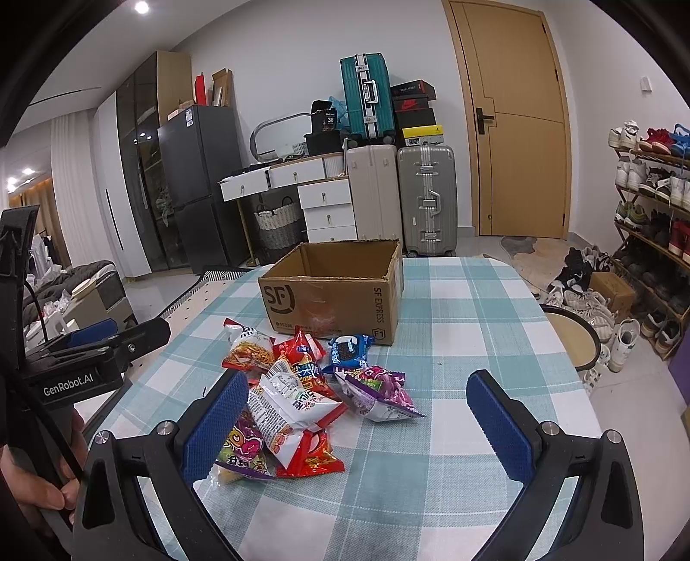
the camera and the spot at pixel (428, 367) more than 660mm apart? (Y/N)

N

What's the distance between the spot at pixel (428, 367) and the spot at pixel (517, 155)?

240.2cm

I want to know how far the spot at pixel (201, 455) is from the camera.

6.4cm

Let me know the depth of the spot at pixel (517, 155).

179.9cm

